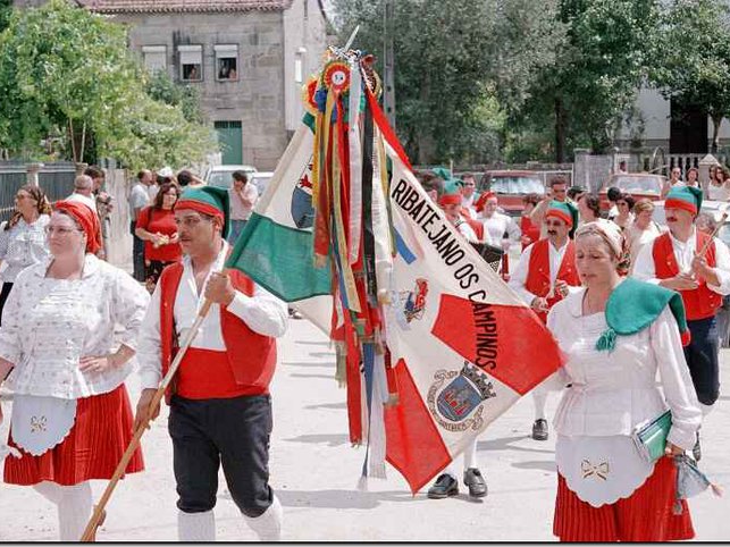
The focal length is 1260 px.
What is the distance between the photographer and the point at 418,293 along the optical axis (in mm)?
5520

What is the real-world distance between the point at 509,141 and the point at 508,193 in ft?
64.8

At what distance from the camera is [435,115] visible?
4125cm

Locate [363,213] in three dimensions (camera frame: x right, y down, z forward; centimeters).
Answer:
(0, -25, 520)

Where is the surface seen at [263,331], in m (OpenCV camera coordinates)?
(-0.42, 0.24, 5.19)

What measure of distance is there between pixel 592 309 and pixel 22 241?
671 centimetres

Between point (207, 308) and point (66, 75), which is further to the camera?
point (66, 75)

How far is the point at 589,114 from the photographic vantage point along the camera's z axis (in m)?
42.7

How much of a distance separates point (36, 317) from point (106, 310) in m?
0.32

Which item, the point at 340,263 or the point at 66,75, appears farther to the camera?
the point at 66,75

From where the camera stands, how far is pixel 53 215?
19.1ft

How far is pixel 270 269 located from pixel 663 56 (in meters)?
38.4

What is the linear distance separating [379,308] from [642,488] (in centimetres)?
129

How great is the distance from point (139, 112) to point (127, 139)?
5.48 ft

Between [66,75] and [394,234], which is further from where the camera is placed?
[66,75]

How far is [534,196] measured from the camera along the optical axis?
48.0 ft

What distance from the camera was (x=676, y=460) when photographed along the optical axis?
4.79m

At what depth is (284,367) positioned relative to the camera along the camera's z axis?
12.6m

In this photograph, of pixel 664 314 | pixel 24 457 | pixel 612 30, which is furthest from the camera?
pixel 612 30

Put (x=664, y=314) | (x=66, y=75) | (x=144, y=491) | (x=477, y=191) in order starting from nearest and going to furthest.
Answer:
(x=664, y=314) < (x=144, y=491) < (x=66, y=75) < (x=477, y=191)

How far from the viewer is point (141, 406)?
530cm

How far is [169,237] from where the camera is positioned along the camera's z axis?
11654 millimetres

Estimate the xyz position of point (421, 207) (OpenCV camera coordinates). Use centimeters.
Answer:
(25, -29, 552)
